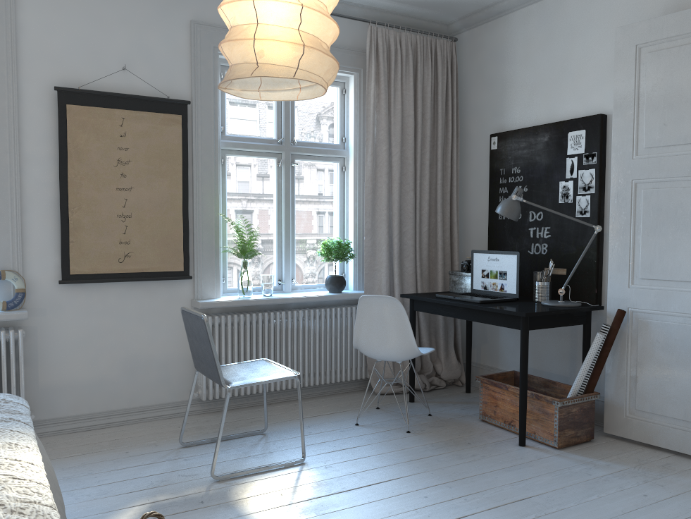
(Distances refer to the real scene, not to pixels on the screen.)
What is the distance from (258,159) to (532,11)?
7.01 ft

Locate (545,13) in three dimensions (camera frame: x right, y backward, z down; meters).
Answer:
(1.34, -4.22, -1.64)

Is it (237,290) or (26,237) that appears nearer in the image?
(26,237)

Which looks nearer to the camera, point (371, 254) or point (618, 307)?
point (618, 307)

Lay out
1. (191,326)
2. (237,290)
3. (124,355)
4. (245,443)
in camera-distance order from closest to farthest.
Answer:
1. (191,326)
2. (245,443)
3. (124,355)
4. (237,290)

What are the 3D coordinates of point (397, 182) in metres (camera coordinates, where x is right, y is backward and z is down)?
(0.38, -4.52, -0.55)

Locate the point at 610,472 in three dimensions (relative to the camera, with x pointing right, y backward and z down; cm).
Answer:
(132, -311, 106)

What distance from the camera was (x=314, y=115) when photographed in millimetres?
4612

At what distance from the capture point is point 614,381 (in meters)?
3.61

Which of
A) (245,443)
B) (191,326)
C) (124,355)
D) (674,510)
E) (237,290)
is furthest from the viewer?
(237,290)

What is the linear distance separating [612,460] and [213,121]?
3.09m

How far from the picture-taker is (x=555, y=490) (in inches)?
114

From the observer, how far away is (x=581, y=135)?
3917mm

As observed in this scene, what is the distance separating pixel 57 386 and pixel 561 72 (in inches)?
146

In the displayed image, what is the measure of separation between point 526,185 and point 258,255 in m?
1.93

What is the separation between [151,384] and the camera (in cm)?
396

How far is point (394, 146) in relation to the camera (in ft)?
14.8

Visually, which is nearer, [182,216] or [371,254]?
[182,216]

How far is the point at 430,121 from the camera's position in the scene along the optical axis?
15.4 feet

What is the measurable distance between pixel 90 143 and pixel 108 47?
0.60 metres

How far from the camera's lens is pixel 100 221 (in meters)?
3.73

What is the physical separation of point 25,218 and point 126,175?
2.04 ft

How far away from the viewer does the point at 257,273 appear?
4432 mm
